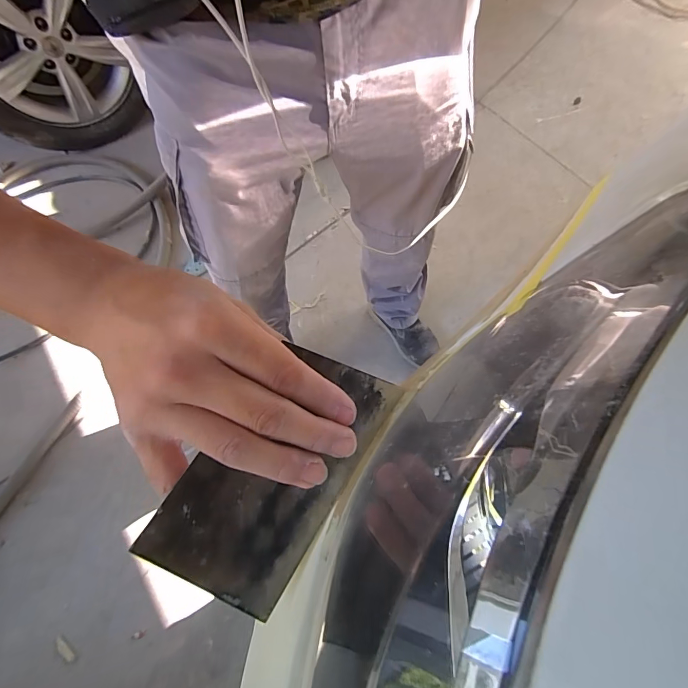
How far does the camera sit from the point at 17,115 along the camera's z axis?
1250 millimetres

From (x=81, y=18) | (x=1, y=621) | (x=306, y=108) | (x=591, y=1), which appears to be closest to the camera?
(x=306, y=108)

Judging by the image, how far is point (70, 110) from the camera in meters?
1.352

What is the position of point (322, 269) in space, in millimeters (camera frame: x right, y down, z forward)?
(-65, -227, 1220)

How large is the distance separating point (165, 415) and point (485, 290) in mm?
1122

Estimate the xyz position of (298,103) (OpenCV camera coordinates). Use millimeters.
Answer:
(-53, -278, 464)

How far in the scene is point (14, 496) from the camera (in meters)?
0.940

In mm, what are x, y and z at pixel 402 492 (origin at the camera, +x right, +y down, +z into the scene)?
(28, 71, 192)

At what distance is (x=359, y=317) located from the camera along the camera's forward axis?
114.7 cm

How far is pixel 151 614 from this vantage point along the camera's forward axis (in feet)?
2.771

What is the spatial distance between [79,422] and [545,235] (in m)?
1.426

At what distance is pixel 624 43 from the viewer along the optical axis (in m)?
1.702

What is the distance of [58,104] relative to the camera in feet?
4.387

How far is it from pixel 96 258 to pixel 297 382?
12.8 centimetres

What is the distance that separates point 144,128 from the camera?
4.706ft

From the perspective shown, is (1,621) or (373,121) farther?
(1,621)

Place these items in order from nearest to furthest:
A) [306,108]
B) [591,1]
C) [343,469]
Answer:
[343,469] < [306,108] < [591,1]

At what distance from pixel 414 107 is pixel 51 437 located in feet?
3.581

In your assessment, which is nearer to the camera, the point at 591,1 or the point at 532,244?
the point at 532,244

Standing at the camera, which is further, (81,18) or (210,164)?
(81,18)

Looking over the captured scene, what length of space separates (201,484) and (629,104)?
1.973 m

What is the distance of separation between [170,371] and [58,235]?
11.5 cm

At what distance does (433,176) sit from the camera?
0.604 meters
